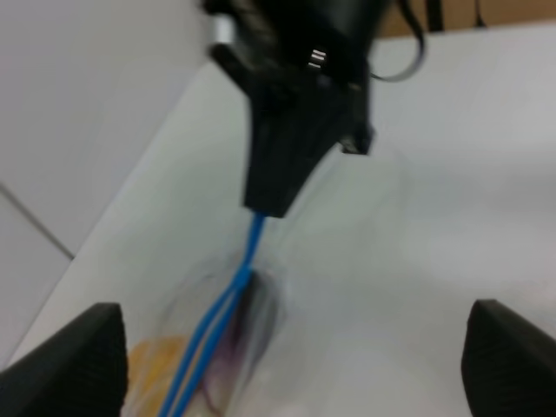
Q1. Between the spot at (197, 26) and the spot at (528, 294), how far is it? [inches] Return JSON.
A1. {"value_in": 22.0}

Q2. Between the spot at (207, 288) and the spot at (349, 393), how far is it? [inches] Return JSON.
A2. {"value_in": 6.7}

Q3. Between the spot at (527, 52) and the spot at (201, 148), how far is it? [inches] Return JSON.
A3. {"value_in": 13.9}

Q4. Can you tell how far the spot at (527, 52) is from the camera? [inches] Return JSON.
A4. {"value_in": 20.1}

